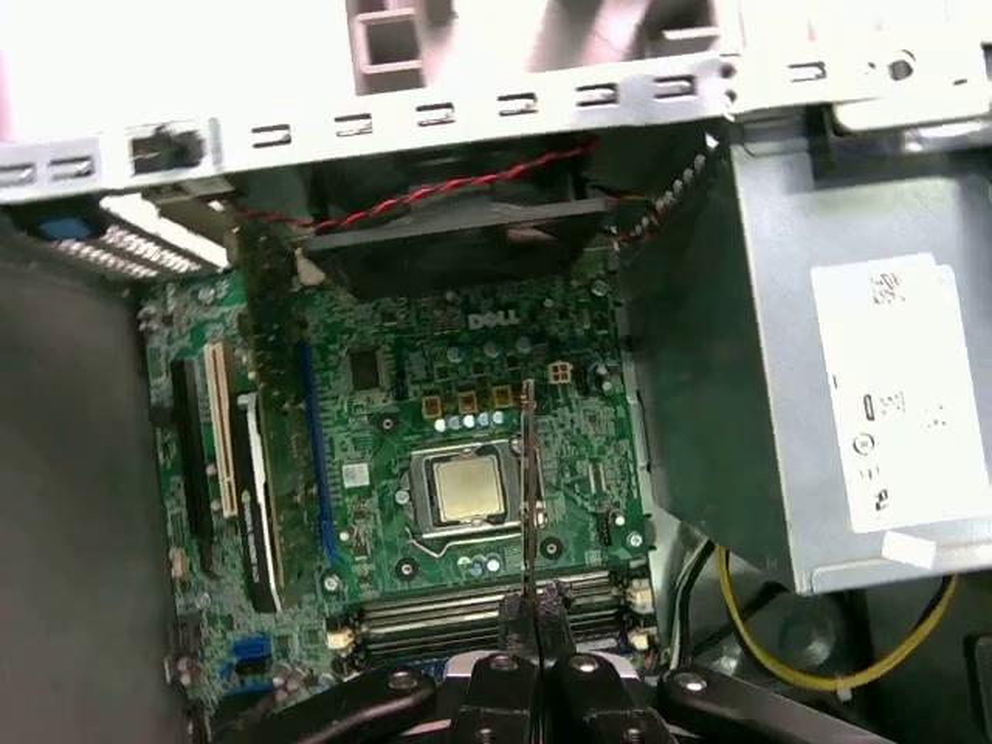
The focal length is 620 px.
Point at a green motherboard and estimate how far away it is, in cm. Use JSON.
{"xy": [369, 414], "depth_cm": 31.8}
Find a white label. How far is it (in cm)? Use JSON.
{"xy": [890, 313], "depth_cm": 18.1}
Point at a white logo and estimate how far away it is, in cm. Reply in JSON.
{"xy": [498, 318], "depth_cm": 32.1}
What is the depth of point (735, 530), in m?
0.220
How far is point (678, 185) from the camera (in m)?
0.228
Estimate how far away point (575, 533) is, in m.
0.319
